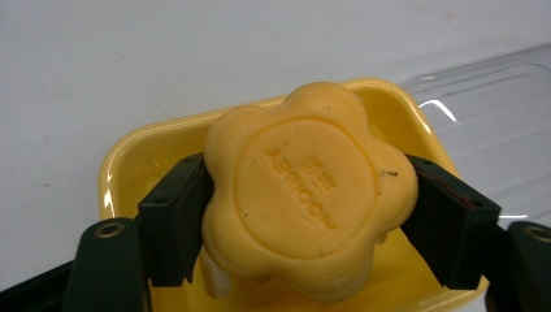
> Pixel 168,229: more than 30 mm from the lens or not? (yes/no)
yes
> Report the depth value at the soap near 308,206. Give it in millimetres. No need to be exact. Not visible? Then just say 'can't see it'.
72 mm
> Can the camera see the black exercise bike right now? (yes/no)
no
